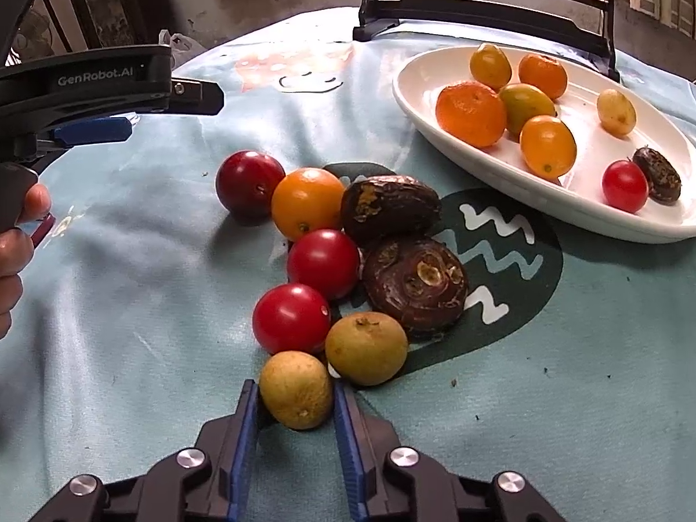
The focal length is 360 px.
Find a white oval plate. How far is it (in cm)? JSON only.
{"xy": [586, 211], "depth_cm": 11.2}
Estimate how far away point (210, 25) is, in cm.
116.9
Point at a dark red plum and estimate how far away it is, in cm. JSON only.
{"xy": [249, 180], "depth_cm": 17.9}
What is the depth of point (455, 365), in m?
0.125
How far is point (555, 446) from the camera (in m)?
0.094
